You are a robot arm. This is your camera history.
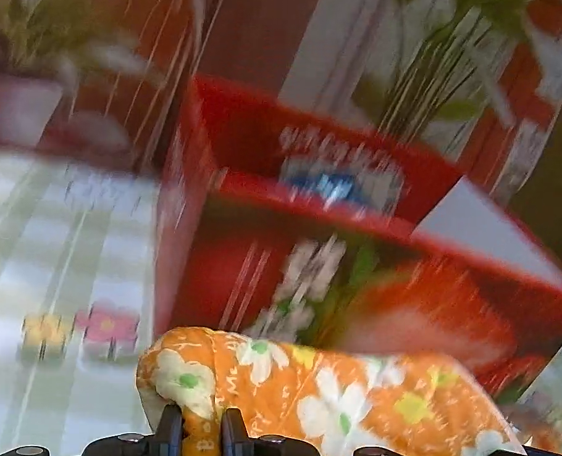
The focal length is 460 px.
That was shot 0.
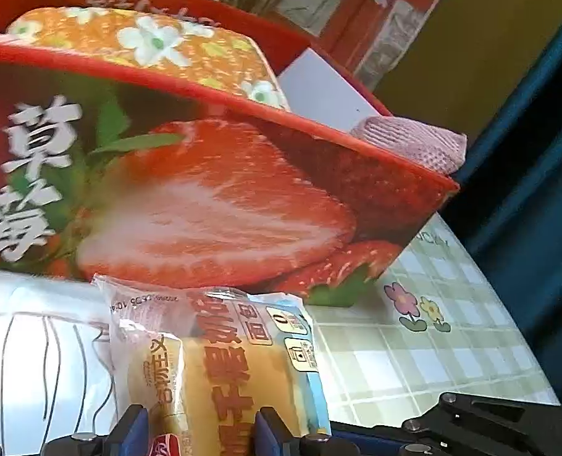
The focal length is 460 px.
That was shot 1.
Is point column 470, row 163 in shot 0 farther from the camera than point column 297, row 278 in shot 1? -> Yes.
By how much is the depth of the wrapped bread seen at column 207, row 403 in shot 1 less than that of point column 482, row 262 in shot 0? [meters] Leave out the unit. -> 0.111
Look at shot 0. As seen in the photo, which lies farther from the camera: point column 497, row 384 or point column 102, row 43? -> point column 102, row 43
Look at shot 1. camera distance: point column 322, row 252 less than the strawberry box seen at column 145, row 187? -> No.
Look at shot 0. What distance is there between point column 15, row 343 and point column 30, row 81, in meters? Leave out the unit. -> 0.369
